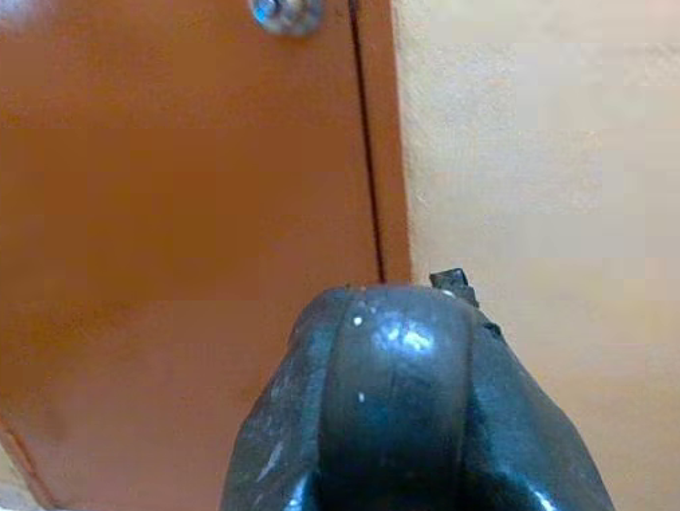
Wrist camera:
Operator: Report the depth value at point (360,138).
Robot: 0.525 m
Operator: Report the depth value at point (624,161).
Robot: 0.456 m
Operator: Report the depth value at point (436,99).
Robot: 0.490 m
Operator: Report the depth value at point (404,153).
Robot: 0.525 m
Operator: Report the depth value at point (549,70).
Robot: 0.441 m
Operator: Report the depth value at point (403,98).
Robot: 0.501 m
